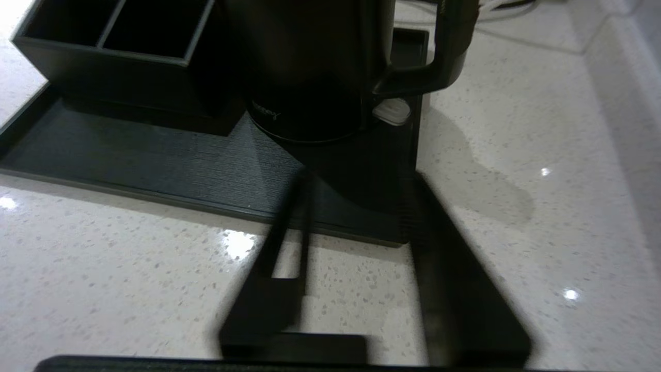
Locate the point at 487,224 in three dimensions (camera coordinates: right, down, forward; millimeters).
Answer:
(110, 24, 242)

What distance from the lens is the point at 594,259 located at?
225 millimetres

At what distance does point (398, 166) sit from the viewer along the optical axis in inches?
10.36

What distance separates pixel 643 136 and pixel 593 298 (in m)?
0.134

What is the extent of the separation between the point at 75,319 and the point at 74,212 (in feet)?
0.280

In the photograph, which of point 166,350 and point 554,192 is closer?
point 166,350

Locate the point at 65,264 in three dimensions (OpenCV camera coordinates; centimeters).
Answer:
(-18.9, 5.2, 23.6)

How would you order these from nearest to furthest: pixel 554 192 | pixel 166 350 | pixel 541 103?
pixel 166 350
pixel 554 192
pixel 541 103

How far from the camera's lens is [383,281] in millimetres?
223

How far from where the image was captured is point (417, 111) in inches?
11.43

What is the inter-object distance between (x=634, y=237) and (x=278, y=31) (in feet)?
0.895

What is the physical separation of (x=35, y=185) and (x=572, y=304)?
15.98 inches

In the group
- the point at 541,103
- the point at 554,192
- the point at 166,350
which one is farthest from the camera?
the point at 541,103

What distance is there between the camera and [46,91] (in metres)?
0.318

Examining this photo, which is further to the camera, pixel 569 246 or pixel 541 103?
pixel 541 103

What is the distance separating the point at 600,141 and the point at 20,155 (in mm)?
487

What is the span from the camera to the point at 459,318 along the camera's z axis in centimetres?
6.8

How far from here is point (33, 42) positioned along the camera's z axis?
0.275m

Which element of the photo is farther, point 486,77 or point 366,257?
point 486,77

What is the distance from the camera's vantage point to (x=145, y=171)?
0.894 feet

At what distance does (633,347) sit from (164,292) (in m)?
0.289

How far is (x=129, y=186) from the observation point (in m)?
0.262

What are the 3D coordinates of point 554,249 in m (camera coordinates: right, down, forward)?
(0.151, 0.040, 0.229)
